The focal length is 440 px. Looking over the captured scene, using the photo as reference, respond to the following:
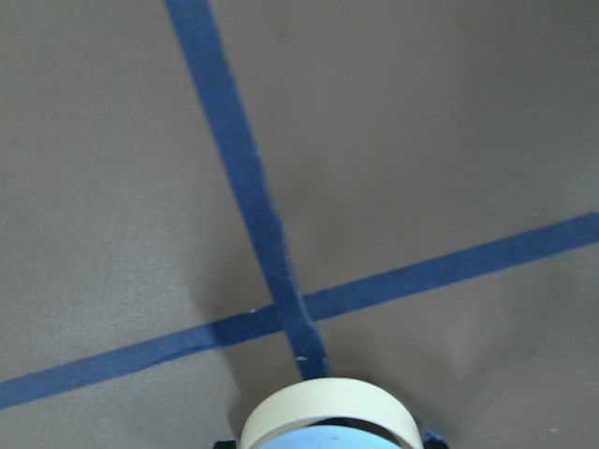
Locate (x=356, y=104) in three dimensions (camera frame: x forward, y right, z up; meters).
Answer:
(0.122, 0.016, 0.034)

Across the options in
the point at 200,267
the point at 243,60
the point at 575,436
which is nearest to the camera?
the point at 243,60

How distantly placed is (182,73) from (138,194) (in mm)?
38

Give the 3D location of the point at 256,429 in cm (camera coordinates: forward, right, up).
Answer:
(13.6, -1.3, -6.3)

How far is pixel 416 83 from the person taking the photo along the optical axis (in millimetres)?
120

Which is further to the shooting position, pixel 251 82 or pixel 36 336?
pixel 36 336

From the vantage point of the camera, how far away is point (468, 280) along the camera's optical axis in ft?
0.465

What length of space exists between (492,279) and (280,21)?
10.2 centimetres

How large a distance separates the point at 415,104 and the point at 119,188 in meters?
0.090

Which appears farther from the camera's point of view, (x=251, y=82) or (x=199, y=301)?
(x=199, y=301)

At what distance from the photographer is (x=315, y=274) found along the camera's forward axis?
14.0cm

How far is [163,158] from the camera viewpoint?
0.418ft

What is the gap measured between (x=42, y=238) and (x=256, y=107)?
0.261 feet

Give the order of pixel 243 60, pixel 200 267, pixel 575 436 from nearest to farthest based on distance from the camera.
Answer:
pixel 243 60 < pixel 200 267 < pixel 575 436

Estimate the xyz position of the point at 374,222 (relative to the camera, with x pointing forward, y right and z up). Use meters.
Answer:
(0.133, 0.023, 0.002)

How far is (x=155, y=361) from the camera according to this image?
0.501 ft

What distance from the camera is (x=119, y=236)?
13.6cm

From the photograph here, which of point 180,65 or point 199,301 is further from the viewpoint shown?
point 199,301

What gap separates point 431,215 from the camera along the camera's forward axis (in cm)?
13.3

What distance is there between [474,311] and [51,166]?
141 mm

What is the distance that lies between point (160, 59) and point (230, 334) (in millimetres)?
89

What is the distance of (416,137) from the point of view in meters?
0.125

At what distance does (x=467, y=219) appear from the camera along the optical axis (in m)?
0.135
